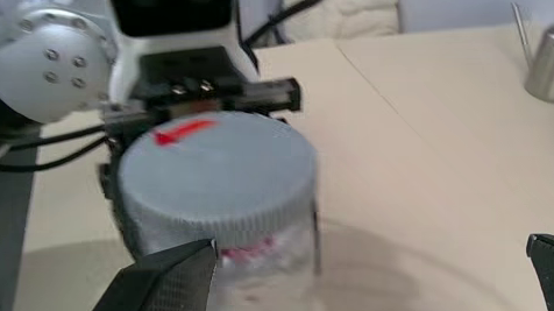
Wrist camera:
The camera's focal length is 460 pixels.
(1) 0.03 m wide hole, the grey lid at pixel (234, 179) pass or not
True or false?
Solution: False
